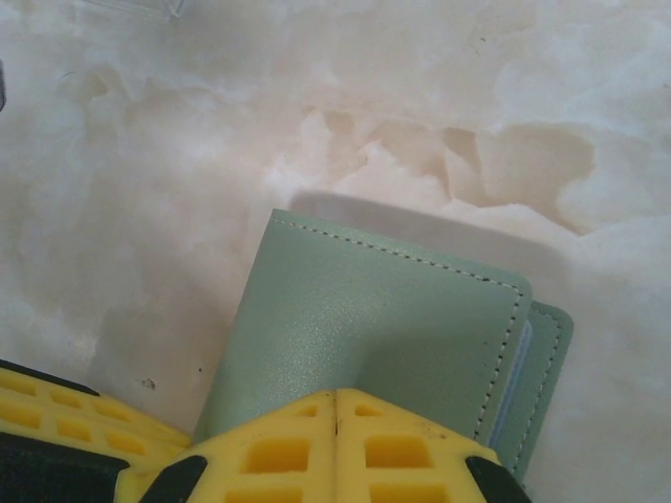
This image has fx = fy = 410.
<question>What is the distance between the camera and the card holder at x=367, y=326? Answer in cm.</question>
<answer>The range from the camera to the card holder at x=367, y=326 is 9.7 centimetres.</answer>
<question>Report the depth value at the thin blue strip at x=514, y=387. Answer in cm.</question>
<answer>From the viewpoint of this photo, the thin blue strip at x=514, y=387 is 9.4 centimetres away.</answer>
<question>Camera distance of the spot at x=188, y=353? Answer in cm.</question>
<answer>From the viewpoint of this photo, the spot at x=188, y=353 is 12.9 centimetres away.</answer>
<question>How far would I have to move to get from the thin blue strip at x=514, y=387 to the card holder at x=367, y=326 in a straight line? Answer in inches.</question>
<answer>Measured in 3D, the distance from the thin blue strip at x=514, y=387 to the card holder at x=367, y=326 is 1.4 inches.</answer>
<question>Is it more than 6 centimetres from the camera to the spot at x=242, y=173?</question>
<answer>yes</answer>
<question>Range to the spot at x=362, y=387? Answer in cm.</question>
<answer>The spot at x=362, y=387 lies at roughly 9.6 centimetres from the camera.</answer>
